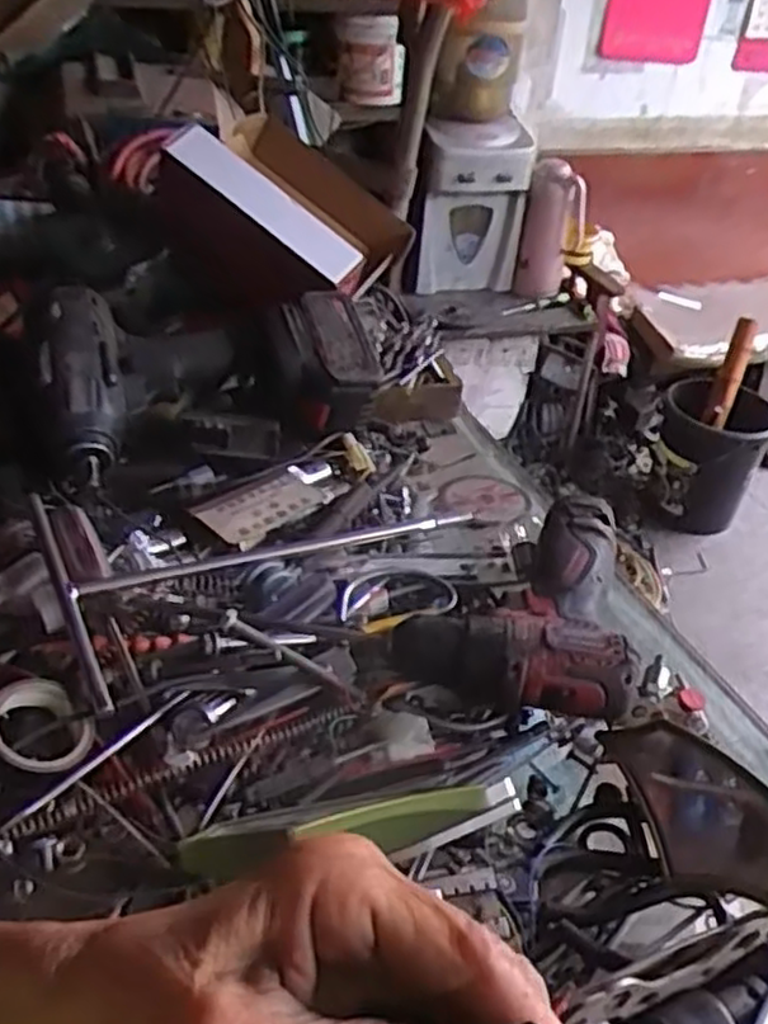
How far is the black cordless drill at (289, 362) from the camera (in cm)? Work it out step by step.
Edge pixels: (35, 406), (366, 328)
Actual span ≈ 26.7 cm
Apparent span = sqrt((366 - 35)^2 + (406 - 328)^2) = 340 px
Focal length ≈ 870 px
Depth = focal length * actual span / apparent span = 870 * 26.7 / 340 = 68.3 cm
